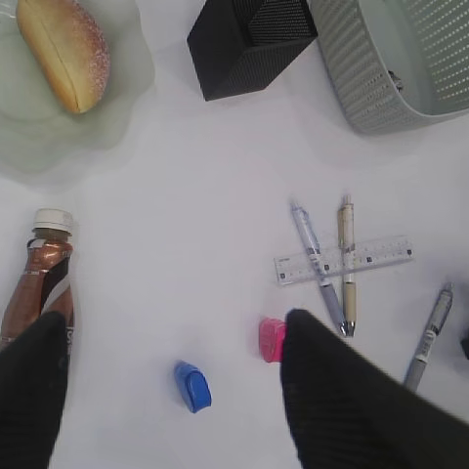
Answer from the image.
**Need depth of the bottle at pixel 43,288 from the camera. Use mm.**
approximately 382 mm

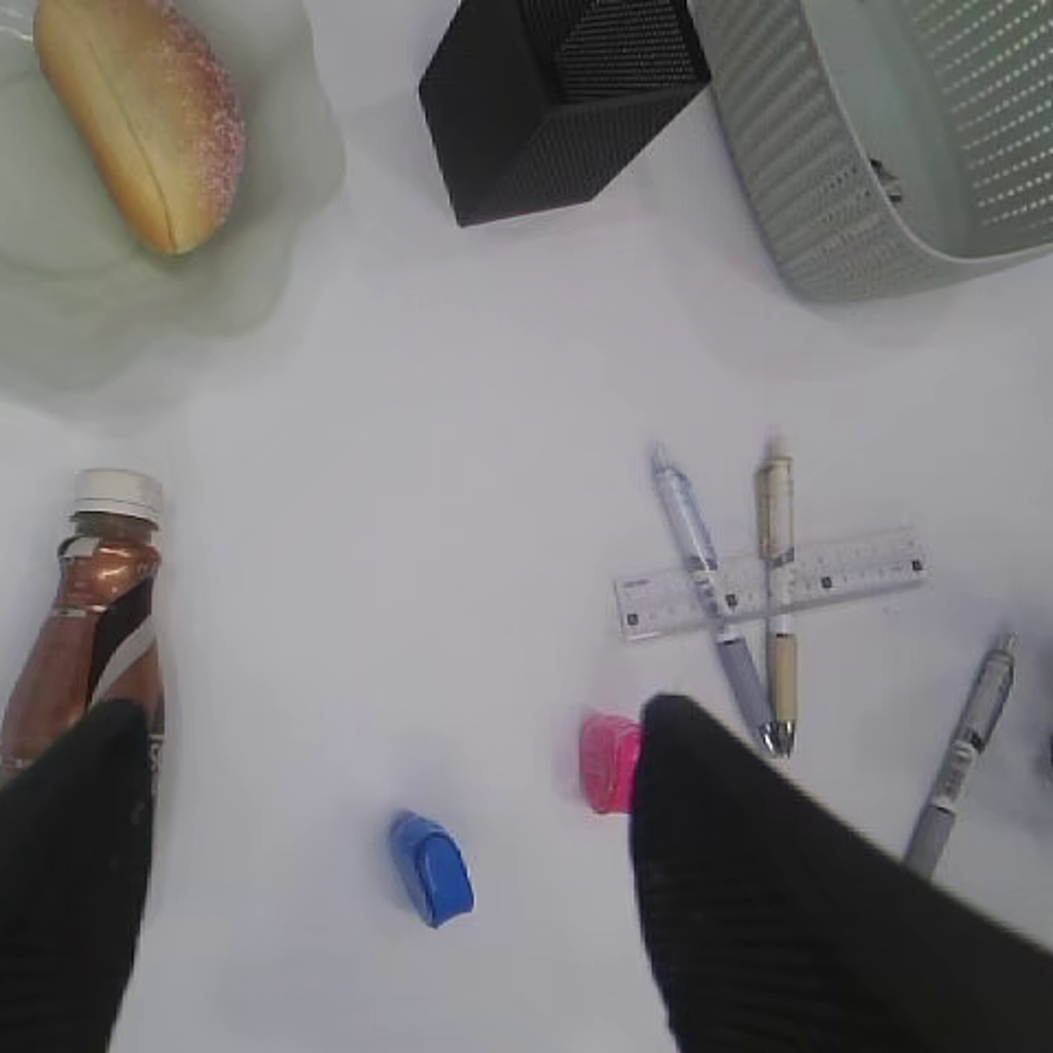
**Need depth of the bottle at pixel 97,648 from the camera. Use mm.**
approximately 382 mm

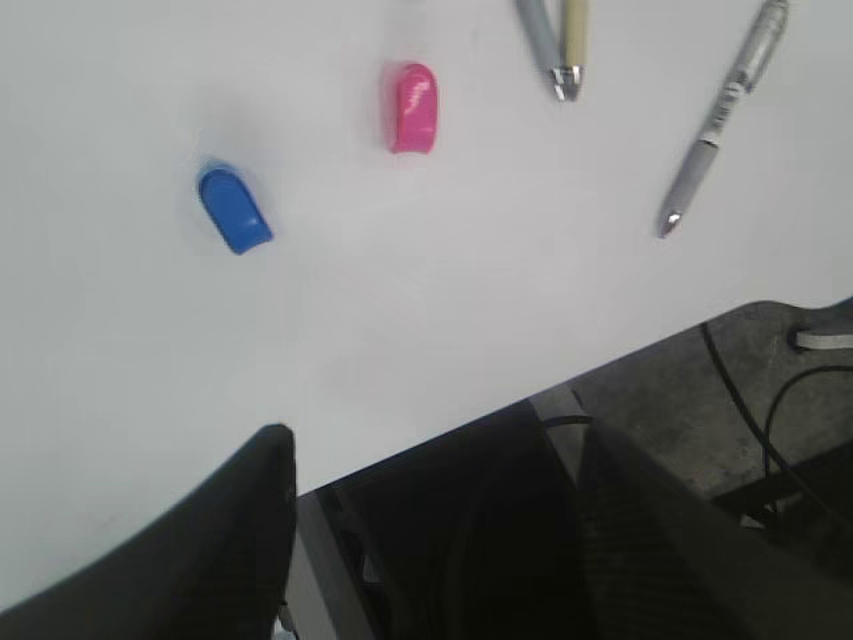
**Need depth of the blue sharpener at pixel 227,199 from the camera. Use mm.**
approximately 265 mm

